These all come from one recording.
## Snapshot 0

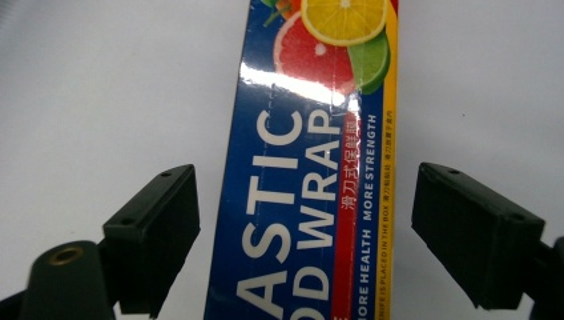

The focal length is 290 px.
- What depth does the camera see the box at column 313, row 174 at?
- 3.5 inches
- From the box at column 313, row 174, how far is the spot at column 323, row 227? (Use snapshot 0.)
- 0.6 inches
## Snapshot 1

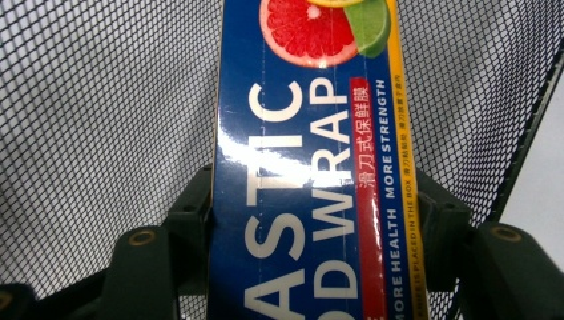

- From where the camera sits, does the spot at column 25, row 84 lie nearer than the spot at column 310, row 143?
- no
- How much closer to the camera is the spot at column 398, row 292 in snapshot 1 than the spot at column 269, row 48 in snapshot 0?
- 1.2 inches
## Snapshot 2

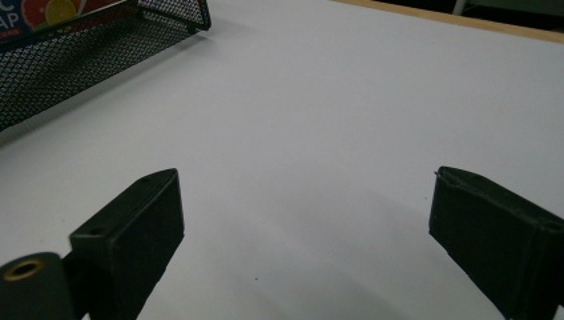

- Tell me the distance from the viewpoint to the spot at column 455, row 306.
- 5.0 inches
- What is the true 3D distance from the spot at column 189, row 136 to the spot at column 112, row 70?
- 4.9 inches
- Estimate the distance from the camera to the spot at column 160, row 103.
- 9.4 inches
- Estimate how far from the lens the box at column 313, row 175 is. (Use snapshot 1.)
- 3.0 inches
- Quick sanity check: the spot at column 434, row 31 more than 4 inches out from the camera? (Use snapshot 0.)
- yes
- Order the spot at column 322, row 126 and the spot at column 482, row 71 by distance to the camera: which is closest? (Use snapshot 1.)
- the spot at column 322, row 126
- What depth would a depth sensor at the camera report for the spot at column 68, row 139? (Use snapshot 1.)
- 8.8 inches
